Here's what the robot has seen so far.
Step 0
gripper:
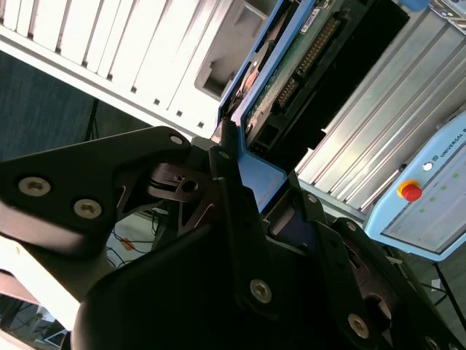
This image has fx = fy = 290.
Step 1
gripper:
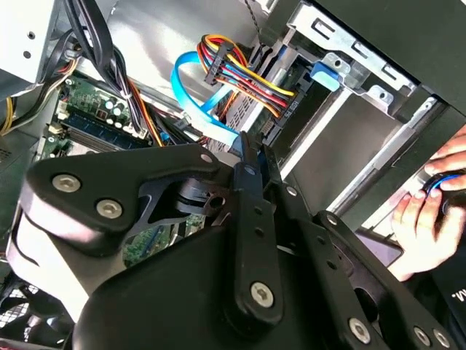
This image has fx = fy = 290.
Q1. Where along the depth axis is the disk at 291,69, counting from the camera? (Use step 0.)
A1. approximately 13 centimetres

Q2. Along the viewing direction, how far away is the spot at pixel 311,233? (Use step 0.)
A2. approximately 10 centimetres

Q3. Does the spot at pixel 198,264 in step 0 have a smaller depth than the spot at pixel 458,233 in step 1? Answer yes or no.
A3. yes

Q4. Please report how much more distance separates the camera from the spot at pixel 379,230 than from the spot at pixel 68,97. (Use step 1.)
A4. approximately 16 centimetres

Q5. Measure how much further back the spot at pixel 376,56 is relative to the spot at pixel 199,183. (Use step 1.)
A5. approximately 4 centimetres

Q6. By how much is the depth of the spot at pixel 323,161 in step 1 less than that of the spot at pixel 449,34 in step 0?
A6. 14 centimetres

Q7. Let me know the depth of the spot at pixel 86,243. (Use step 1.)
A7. approximately 7 centimetres

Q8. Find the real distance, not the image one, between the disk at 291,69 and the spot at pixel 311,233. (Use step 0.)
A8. approximately 7 centimetres

